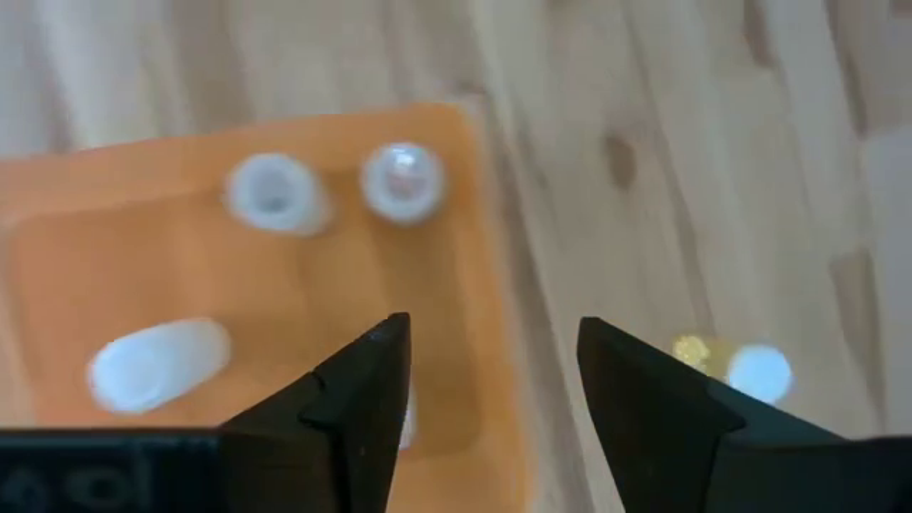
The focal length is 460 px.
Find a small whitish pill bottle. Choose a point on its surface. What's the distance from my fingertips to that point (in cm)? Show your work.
Where the fingertips would meet: at (502, 341), depth: about 11.0 cm
Small whitish pill bottle: at (277, 198), depth: about 19.8 cm
Forward = object depth - fingertip depth = 19.8 - 11.0 = 8.8 cm
Right of the fingertips: about -8.9 cm
Down from the fingertips: about -4.6 cm
Distance = sqrt(forward^2 + right^2 + down^2) = sqrt(8.8^2 + (-8.9)^2 + (-4.6)^2) = 13.3 cm
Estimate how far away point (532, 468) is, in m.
0.268
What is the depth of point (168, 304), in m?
0.250
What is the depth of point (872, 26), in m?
0.295
